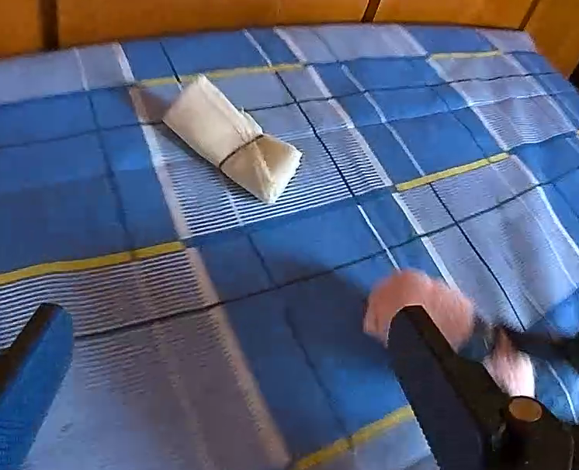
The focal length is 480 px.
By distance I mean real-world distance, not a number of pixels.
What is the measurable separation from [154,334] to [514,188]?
0.365 meters

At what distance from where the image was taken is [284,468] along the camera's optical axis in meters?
0.246

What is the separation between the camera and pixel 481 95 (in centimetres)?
51.9

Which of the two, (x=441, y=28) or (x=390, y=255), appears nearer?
(x=390, y=255)

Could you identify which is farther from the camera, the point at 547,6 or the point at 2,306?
the point at 547,6

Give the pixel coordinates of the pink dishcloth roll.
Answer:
[421,296]

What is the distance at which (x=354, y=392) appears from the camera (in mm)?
284

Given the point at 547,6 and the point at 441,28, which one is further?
the point at 547,6

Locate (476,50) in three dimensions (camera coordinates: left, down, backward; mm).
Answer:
(-262, -242, -583)

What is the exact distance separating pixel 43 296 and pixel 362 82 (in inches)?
14.04

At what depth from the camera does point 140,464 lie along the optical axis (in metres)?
0.223

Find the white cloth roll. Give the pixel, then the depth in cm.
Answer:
(231, 145), 34.3 cm

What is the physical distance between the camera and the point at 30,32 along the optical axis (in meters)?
0.365

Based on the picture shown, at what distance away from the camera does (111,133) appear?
0.340m

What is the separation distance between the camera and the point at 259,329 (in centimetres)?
29.3

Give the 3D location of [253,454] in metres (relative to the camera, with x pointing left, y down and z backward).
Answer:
(0.017, 0.123, -0.246)

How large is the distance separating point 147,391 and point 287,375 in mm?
83

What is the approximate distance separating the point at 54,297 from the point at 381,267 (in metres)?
0.223

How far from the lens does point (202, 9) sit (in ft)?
1.447
